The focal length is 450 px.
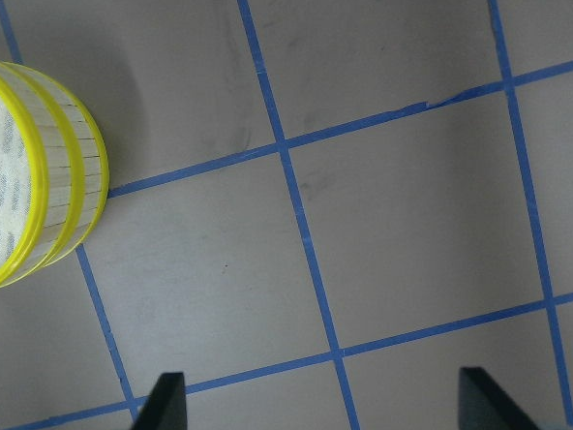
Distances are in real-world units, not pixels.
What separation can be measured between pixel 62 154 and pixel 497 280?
1.468 feet

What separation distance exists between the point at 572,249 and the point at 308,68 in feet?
1.106

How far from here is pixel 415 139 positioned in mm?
458

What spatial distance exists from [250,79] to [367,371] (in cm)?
34.1

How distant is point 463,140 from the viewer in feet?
1.499

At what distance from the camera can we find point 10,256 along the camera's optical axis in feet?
1.193

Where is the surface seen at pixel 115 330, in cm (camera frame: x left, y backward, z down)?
(19.3, -50.6, 13.0)

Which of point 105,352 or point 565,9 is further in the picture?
point 105,352

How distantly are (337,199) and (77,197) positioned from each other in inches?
9.95

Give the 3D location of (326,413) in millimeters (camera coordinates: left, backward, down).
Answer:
(-46, -512, 226)

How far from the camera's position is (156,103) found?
46.2cm

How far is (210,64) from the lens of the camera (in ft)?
1.488

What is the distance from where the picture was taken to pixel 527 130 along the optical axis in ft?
1.485

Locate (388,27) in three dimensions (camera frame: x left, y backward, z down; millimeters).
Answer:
(-101, -441, -186)

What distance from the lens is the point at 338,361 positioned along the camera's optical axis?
50.1 cm

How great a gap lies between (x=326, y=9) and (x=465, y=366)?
40.8 cm

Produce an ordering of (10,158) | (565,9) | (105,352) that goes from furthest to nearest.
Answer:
(105,352)
(565,9)
(10,158)

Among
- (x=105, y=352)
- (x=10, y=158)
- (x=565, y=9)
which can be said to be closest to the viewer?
(x=10, y=158)

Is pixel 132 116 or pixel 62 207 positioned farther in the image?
pixel 132 116

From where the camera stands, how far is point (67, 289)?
50.0 cm

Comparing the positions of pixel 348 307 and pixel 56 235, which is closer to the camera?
pixel 56 235

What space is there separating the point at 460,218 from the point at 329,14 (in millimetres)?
248

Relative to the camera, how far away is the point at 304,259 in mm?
484
